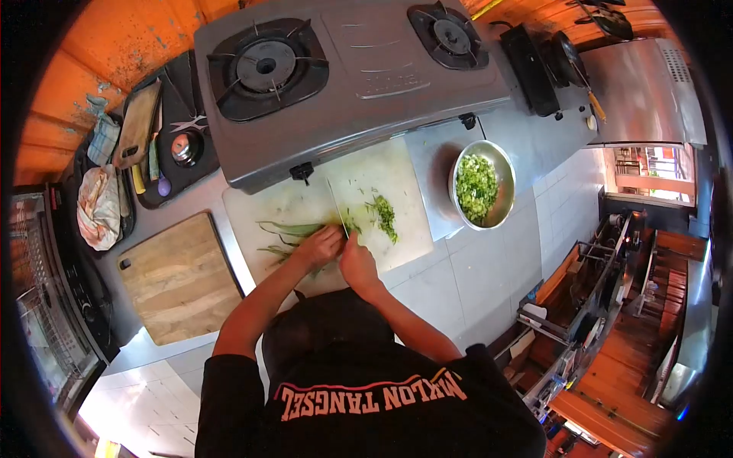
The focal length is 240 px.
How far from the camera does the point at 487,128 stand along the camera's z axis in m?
0.748

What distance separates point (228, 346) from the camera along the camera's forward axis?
0.859 feet

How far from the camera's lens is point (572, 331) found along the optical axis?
1.400 metres

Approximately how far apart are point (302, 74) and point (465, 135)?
1.675 ft

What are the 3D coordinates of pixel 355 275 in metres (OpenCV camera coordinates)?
(-0.032, 0.095, 0.462)

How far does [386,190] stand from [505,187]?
397mm

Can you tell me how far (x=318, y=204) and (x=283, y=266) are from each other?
16.1cm

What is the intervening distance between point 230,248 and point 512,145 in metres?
1.015

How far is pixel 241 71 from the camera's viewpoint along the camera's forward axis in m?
0.308

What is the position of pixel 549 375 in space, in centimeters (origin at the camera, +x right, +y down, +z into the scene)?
(149.0, 123.5, 123.8)

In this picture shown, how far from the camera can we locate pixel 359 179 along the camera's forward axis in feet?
1.816

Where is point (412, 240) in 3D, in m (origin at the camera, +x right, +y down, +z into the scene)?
(0.107, 0.034, 0.616)

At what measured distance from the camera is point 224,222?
18.67 inches

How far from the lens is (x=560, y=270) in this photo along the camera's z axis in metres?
2.236

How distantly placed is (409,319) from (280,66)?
529 mm

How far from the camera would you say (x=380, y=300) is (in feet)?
1.450

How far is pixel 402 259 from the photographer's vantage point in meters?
0.616

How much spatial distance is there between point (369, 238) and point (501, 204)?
447 millimetres
